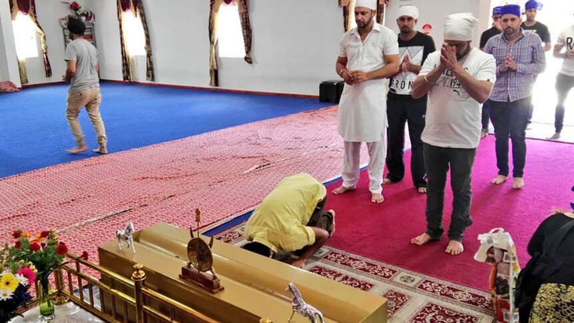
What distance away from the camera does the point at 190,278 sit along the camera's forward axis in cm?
152

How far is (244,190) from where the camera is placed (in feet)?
12.7

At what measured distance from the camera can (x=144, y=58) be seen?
12281 millimetres

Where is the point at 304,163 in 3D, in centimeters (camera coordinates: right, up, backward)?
(17, -2, -467)

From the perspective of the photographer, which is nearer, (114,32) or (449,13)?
(449,13)

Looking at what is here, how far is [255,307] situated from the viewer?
1.36m

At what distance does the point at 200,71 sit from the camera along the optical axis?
11.2 metres

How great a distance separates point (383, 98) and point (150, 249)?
2.19 m

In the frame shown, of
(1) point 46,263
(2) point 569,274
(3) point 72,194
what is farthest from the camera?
(3) point 72,194

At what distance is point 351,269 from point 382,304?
119 centimetres

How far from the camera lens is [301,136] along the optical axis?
233 inches

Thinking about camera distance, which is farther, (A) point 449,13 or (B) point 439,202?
(A) point 449,13

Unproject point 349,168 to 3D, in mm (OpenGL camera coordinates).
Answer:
(470, -55, -3670)

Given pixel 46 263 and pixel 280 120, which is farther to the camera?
pixel 280 120

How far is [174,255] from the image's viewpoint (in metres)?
1.77

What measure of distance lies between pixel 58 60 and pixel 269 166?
34.2ft

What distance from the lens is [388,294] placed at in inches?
90.0

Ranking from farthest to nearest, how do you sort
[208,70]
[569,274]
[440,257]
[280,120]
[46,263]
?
[208,70] > [280,120] > [440,257] > [46,263] > [569,274]

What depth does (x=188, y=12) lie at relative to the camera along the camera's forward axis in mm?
10977

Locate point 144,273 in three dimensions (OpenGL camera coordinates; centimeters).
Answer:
(-44, -34, -151)

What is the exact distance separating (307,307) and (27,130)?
6413 mm

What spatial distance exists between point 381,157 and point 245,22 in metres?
7.11

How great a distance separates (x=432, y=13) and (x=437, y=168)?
5449 millimetres
